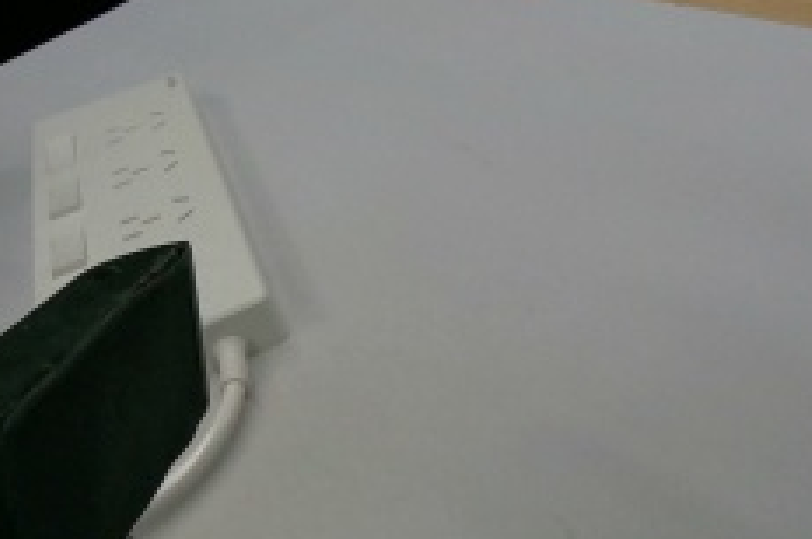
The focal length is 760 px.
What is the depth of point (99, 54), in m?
0.536
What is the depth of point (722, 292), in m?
0.279
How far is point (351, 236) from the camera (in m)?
0.337
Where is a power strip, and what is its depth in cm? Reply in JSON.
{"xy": [131, 194], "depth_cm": 34.6}
